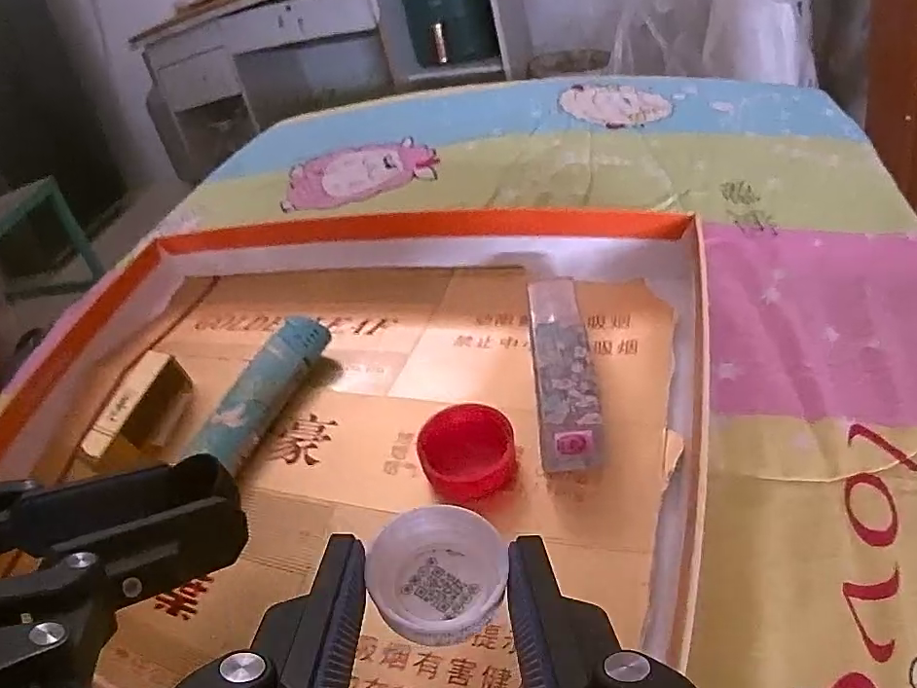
the red cap at (467, 452) vs the white cap at (440, 588) closest: white cap
the red cap at (467, 452) breadth (cm): 3.1
